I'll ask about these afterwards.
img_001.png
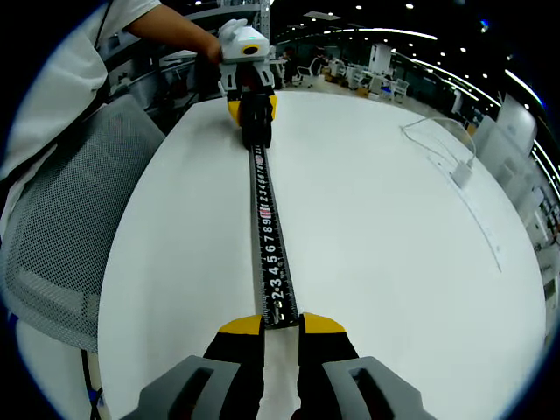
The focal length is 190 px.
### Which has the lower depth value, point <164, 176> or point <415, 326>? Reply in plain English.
Point <415, 326> is closer to the camera.

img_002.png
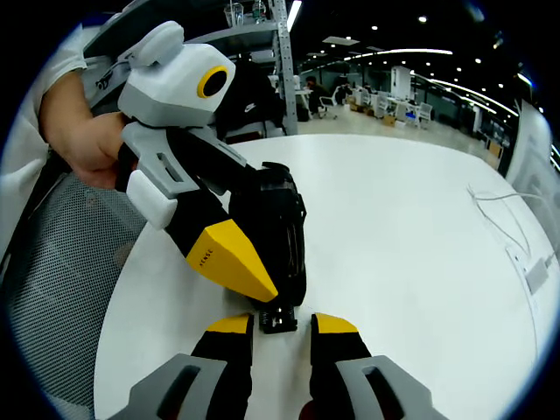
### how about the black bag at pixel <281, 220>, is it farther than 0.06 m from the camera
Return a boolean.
True

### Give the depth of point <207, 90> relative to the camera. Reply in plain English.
About 0.087 m from the camera.

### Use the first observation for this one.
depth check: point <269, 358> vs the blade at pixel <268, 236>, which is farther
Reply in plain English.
The more distant is the blade at pixel <268, 236>.

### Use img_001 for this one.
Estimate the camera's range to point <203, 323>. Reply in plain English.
The camera is 0.124 m from point <203, 323>.

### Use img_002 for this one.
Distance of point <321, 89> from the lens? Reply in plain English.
Around 2.973 m.

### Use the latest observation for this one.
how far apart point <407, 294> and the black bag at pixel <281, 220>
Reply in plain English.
Best guess: 0.132 m.

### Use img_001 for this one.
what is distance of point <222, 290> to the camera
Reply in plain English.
Estimated at 0.143 m.

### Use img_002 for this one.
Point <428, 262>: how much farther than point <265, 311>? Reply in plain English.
Around 0.027 m, I think.

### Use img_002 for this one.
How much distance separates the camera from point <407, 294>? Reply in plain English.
Around 0.129 m.

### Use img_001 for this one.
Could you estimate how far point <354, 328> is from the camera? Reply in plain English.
0.127 m.

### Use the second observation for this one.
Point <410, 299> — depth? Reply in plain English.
Somewhere near 0.125 m.

